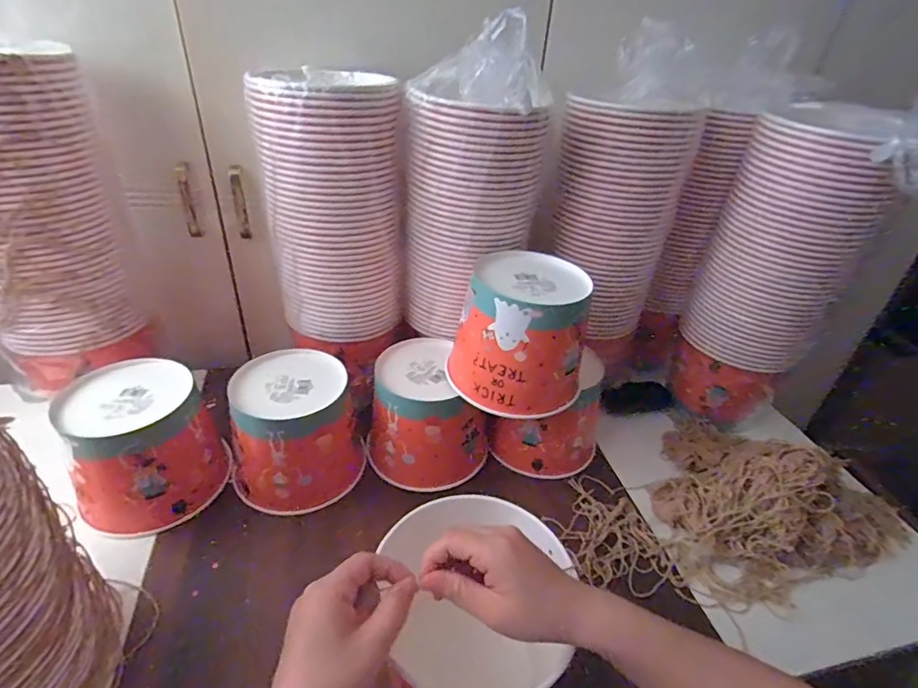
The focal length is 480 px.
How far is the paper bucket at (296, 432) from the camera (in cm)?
59.3
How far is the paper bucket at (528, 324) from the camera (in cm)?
56.0
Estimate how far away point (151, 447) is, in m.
0.493
